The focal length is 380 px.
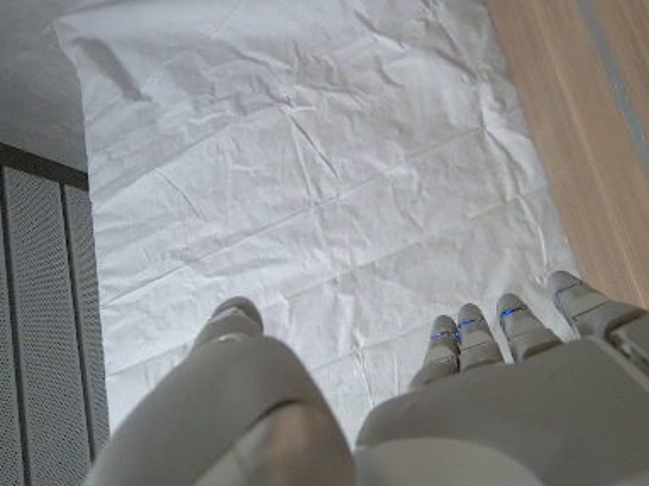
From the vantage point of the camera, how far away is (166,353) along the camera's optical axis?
27.90 inches

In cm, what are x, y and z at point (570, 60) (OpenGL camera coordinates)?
(22.9, 15.7, -33.1)

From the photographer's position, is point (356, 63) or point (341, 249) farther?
point (356, 63)

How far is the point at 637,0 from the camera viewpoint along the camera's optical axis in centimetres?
21.6

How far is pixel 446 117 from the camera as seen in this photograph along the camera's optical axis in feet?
1.909

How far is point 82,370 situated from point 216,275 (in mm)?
1051

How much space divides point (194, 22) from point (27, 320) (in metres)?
1.075

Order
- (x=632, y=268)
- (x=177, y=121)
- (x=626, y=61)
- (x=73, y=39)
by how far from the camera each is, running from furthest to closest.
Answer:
(x=73, y=39)
(x=177, y=121)
(x=632, y=268)
(x=626, y=61)

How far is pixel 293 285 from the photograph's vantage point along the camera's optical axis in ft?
2.076

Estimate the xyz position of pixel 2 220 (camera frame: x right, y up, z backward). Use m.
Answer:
(-1.023, 0.056, -1.403)

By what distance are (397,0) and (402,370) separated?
54.9 cm

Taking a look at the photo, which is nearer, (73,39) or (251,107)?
(251,107)

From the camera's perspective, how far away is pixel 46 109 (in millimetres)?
1372

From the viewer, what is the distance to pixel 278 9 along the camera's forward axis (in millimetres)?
745

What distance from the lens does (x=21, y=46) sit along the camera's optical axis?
3.791 feet

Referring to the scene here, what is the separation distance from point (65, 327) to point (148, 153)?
938 mm

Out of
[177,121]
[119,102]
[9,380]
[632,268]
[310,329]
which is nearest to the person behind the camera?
[632,268]

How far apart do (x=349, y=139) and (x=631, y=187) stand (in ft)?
1.421

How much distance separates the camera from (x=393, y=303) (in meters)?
0.561

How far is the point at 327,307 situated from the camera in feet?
1.973

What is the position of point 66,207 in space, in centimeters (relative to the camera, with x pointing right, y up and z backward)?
(-95.7, 11.4, -160.9)

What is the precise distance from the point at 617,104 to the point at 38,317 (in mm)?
1646

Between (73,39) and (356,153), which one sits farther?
(73,39)
